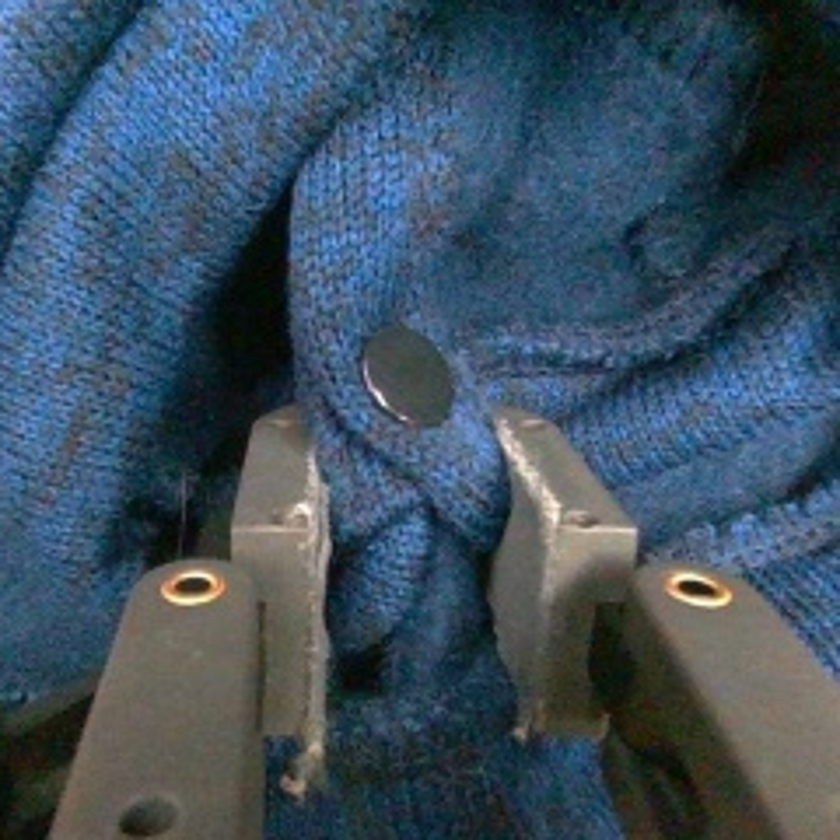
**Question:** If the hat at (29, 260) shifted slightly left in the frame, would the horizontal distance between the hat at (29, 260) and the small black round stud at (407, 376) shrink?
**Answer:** No

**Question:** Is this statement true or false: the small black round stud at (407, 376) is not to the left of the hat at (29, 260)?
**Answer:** True

